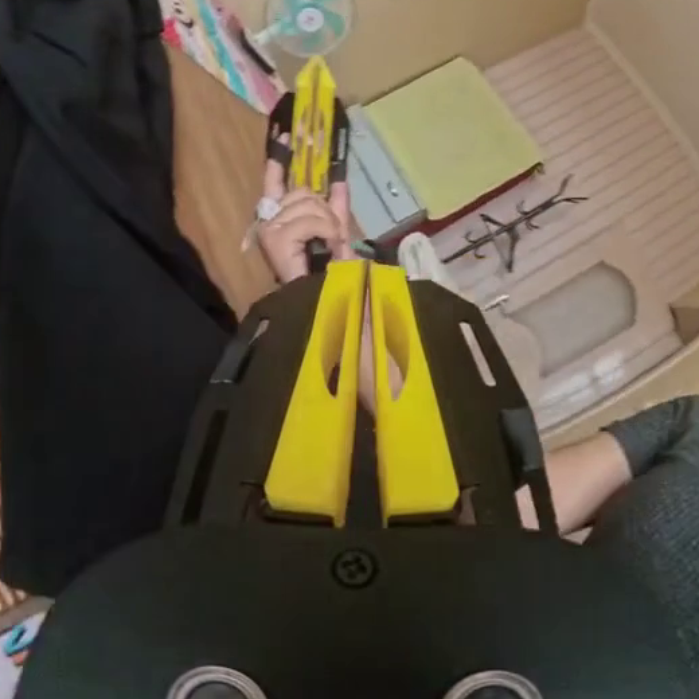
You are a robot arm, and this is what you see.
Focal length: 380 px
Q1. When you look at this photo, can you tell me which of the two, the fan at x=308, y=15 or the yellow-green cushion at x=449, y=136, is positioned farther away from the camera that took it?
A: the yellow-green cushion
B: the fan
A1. A

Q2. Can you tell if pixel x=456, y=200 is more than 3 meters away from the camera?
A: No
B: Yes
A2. A

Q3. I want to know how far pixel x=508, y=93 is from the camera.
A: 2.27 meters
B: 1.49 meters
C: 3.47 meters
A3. A

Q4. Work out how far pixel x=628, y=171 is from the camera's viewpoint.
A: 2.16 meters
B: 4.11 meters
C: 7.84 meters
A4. A

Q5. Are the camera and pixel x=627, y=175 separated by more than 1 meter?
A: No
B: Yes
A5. B

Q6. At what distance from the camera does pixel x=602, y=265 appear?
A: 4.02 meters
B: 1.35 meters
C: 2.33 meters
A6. C

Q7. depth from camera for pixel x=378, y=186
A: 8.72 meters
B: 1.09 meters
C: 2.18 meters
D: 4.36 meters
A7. C

